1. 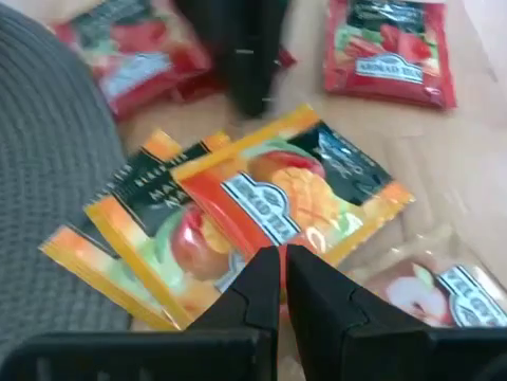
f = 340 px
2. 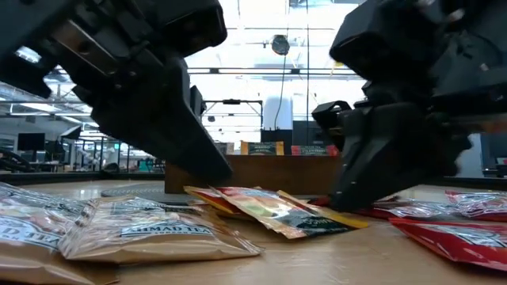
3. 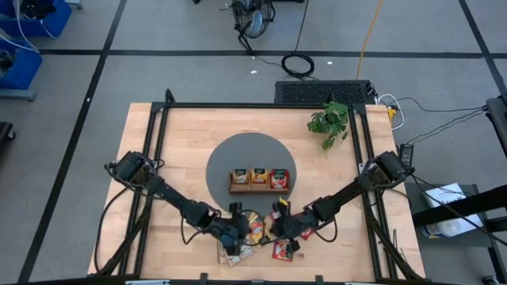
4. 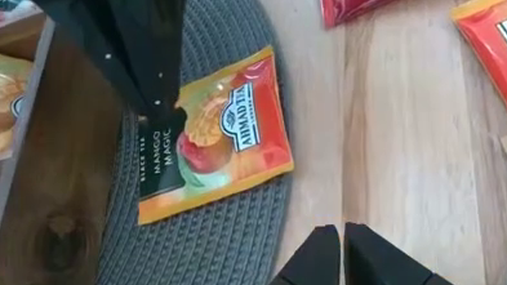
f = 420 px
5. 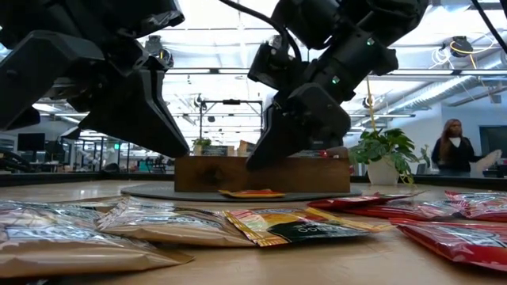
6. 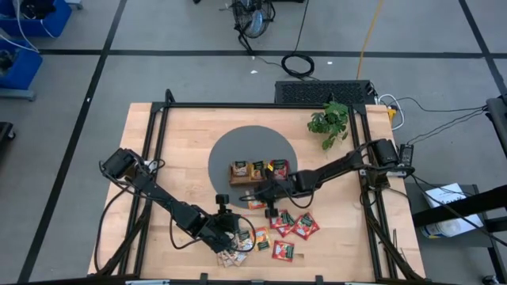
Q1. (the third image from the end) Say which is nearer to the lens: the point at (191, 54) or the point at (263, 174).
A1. The point at (263, 174).

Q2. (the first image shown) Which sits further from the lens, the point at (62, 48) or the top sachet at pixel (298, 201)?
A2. The point at (62, 48).

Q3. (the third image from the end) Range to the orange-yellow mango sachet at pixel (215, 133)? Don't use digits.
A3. Nineteen centimetres.

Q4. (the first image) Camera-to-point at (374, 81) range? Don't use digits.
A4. Seventeen centimetres.

